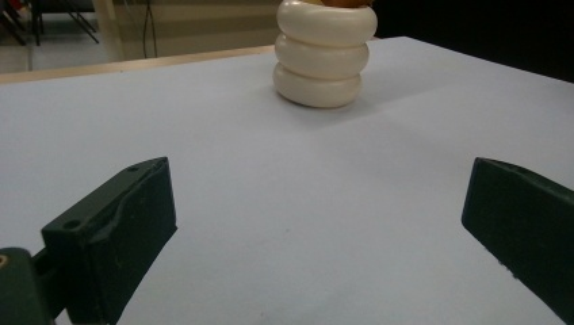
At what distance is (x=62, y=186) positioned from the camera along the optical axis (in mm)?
198

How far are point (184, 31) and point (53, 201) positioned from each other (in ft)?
4.793

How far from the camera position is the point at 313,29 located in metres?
0.276

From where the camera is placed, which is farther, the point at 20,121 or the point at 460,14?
the point at 460,14

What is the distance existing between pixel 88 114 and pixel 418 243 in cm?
30.3

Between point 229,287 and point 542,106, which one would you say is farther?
point 542,106

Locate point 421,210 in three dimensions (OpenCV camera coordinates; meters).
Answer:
(0.096, 0.034, 0.209)

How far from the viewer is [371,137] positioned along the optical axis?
11.30 inches

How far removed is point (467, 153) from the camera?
277 mm

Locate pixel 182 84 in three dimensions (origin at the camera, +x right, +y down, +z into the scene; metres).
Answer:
(-0.126, -0.094, 0.351)

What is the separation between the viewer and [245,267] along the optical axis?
16.1 cm

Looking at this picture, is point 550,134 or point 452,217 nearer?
point 452,217

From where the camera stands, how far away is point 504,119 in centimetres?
34.9

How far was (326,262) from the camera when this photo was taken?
0.168 meters

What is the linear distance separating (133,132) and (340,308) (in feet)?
0.730

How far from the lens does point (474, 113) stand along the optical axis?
0.357 meters

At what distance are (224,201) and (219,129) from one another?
0.097 meters

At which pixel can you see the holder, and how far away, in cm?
[325,53], 28.9 cm
